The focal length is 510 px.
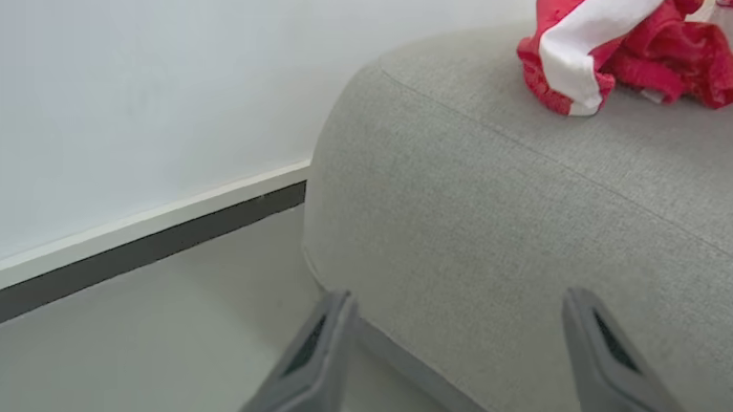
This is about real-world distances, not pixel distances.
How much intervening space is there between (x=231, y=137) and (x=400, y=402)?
38.5 centimetres

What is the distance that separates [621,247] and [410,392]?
0.316 metres

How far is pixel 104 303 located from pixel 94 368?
0.092 meters

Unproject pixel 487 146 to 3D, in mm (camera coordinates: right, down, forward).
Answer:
(90, -44, 377)

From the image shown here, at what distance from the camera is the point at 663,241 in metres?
0.306

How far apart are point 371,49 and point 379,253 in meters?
0.428

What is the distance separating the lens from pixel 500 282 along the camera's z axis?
0.367 meters

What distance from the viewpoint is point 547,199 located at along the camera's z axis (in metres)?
0.347

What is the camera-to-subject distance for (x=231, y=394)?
519 mm

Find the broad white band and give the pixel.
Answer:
[602,33]

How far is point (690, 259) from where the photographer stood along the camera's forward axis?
0.970 feet

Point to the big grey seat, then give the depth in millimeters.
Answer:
[666, 210], 314 millimeters

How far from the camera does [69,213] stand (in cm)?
57.1

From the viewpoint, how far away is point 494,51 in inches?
17.79

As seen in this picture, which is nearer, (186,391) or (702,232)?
(702,232)

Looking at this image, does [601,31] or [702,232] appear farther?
[601,31]

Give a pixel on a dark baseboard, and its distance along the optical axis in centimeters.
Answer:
(37, 295), 57.8 centimeters

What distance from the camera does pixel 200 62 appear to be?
60.2cm

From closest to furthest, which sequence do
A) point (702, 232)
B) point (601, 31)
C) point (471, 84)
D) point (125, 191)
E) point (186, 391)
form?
point (702, 232) < point (601, 31) < point (471, 84) < point (186, 391) < point (125, 191)

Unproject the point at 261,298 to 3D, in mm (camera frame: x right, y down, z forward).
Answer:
(-127, 115, 643)
